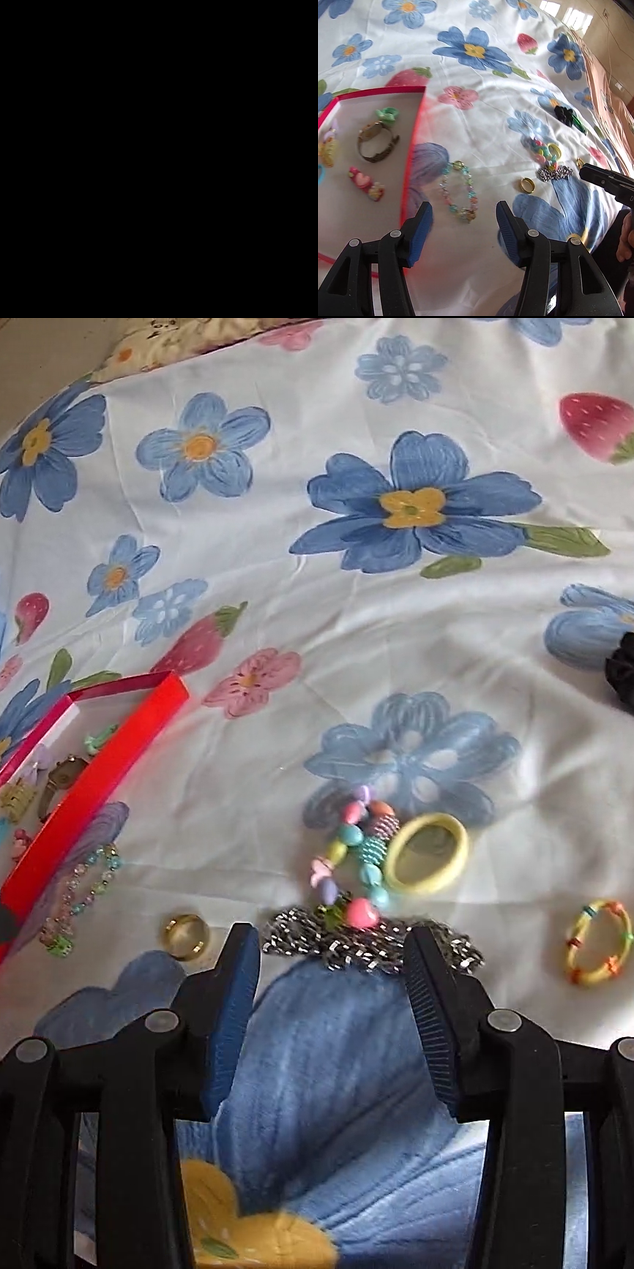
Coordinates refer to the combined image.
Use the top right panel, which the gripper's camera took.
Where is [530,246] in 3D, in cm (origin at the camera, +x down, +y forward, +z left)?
(4.7, 6.7, -3.0)

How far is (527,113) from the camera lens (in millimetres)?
308

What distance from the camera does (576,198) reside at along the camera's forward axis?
0.655 feet

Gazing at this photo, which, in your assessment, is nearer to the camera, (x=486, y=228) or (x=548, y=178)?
(x=486, y=228)

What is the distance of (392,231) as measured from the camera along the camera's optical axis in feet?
0.222

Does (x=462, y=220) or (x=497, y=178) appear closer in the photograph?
(x=462, y=220)

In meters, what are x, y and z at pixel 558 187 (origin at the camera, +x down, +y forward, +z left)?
(0.044, 0.204, -0.129)

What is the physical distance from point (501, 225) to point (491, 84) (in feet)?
1.065

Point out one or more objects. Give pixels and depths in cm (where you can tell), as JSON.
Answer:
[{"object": "purple clip", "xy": [334, 126]}, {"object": "watch", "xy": [376, 143], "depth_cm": 18.1}, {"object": "pink heart clip", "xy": [365, 183], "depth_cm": 13.6}, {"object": "green bow", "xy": [387, 115], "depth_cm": 18.8}, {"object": "bed sheet", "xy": [486, 116], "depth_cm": 26.4}, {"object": "yellow clip", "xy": [325, 150]}]

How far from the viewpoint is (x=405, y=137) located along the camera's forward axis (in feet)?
0.644

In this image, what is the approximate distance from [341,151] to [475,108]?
24.5 cm

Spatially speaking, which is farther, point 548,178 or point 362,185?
point 548,178

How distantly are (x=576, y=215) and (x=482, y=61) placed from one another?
48.4 centimetres

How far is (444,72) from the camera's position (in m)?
0.315

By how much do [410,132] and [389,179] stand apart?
80 mm

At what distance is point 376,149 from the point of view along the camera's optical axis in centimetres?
17.6

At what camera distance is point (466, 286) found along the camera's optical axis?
0.099 metres

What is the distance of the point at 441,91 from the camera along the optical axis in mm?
281
